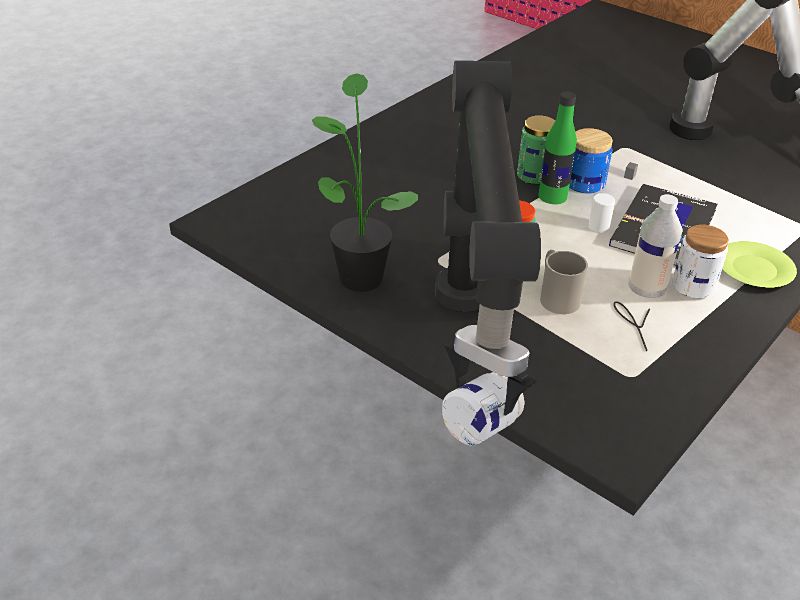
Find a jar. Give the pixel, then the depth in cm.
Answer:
(533, 148), 188.6 cm

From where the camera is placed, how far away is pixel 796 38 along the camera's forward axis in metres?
1.898

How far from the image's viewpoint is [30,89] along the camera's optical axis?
398.9 cm

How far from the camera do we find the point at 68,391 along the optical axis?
8.475 ft

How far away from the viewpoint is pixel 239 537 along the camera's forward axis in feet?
7.275

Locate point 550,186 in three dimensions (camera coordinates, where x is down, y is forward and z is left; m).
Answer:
(-0.231, 1.863, -0.306)

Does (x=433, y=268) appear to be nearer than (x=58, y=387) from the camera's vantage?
Yes

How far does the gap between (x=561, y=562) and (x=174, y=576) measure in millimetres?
911

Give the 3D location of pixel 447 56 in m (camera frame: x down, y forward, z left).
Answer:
(-1.155, 4.349, -0.225)

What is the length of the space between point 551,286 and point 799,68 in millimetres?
835

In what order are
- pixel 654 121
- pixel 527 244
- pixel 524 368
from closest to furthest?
1. pixel 527 244
2. pixel 524 368
3. pixel 654 121

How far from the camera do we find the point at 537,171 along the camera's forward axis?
1917 mm

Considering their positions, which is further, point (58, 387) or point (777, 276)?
point (58, 387)

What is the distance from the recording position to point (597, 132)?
6.229ft

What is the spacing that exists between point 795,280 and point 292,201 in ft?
3.230

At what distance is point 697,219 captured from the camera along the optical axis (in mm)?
1827

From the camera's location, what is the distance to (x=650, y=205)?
1.863 m

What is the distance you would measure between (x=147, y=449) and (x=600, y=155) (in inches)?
54.96

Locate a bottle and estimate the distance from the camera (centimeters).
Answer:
(656, 250), 159.1 centimeters
